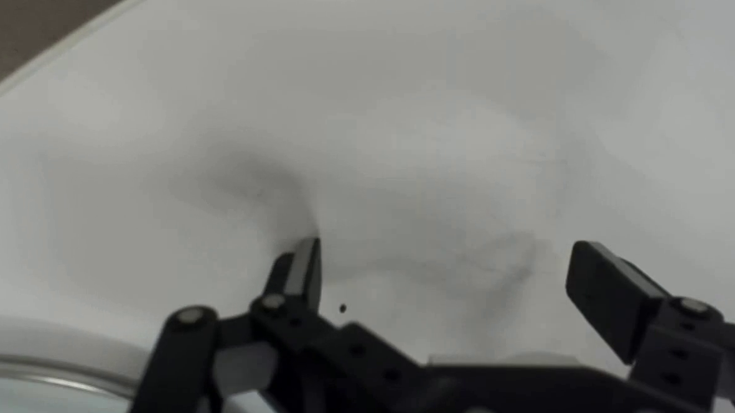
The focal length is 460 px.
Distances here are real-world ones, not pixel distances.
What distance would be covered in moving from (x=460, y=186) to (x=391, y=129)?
3.3 centimetres

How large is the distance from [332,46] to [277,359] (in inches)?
3.59

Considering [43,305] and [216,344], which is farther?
[43,305]

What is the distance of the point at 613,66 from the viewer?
0.159 meters

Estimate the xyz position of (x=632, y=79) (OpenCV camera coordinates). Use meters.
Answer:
(0.093, -0.044, 0.162)

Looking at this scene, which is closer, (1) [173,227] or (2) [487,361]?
(1) [173,227]

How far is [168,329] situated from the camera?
0.103 m

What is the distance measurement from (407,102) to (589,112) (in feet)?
0.219

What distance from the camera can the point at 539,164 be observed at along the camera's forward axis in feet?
0.543

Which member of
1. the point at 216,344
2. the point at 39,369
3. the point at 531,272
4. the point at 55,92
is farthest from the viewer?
the point at 531,272

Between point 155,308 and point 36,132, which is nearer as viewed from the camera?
point 36,132

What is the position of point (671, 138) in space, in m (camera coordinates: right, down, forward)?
(0.113, -0.025, 0.173)

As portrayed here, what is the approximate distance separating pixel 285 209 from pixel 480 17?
0.288 feet

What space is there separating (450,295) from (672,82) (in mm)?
110

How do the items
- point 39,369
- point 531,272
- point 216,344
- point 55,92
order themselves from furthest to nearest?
1. point 531,272
2. point 39,369
3. point 55,92
4. point 216,344

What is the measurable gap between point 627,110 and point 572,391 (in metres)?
0.115

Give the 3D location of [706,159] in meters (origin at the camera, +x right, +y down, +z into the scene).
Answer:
(0.131, -0.018, 0.180)

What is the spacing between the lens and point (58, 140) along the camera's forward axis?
0.132 meters

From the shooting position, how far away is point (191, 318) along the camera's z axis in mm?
104

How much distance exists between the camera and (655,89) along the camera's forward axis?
165 mm

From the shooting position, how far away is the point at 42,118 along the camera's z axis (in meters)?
0.129

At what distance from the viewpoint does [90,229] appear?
141mm

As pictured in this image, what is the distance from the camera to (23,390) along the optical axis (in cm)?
14.9
